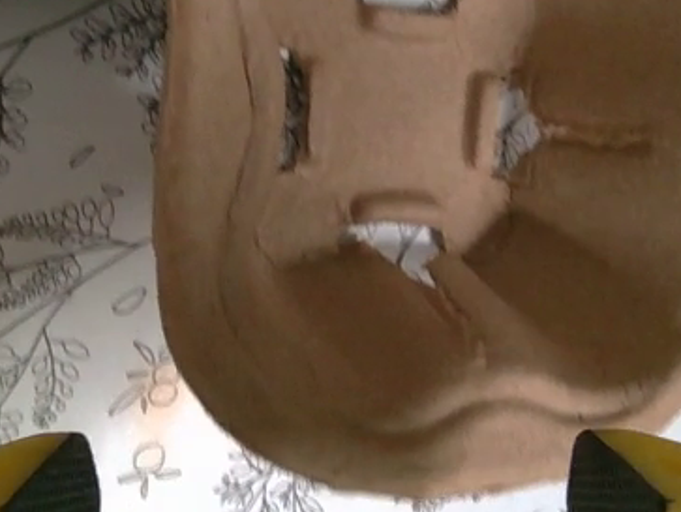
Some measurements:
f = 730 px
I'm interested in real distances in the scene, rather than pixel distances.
If I drew a straight line from the point at (586, 366) to the point at (29, 4), how long would it be? -> 11.1 centimetres.
Compute the depth of the point at (586, 366) in camera coordinates. -> 12.6 centimetres.
Find the real distance, not the image one, between the point at (680, 59) and the point at (164, 364). -> 10.6 centimetres.
is the point at (29, 4) nearer to camera compared to the point at (349, 49)
Answer yes or no. -> Yes.
Work out how far the point at (164, 364) is from the camera's viewpoint. -> 13.7 centimetres.
What is the direct line distance between the point at (349, 49) and the point at (143, 346)? -> 6.7 centimetres.
Between the point at (179, 306) and the point at (680, 59), which is at greater depth? -> The point at (680, 59).
